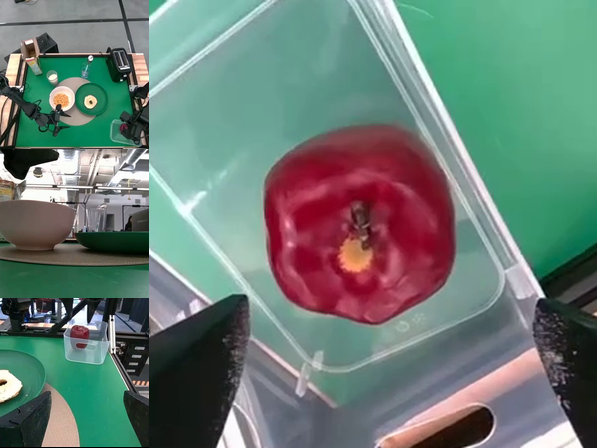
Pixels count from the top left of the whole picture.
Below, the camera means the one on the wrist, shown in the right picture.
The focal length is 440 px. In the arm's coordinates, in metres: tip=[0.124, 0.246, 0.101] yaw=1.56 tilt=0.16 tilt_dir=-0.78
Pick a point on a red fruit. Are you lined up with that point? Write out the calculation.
Red fruit: at (358, 224)
Where the gripper would land: (398, 264)
Offset right in the picture ≈ -0.012 m
Offset up in the picture ≈ 0.012 m
Picture right, in the arm's axes = (cos(yaw), sin(yaw)) = (cos(1.56), sin(1.56)) = (0.011, 1.000)
Picture up, in the arm's axes = (-sin(yaw), cos(yaw)) = (-1.000, 0.011)
Move = offset right × picture right + offset up × picture up = -0.012 × (0.011, 1.000) + 0.012 × (-1.000, 0.011) = (-0.012, -0.012) m
Goal = tip + move = (0.124, 0.246) + (-0.012, -0.012) = (0.112, 0.234) m
Distance to move = √((-0.012)² + (-0.012)²) = 0.017 m
Lined up (within 0.02 m)? 0.017 < 0.02, so yes
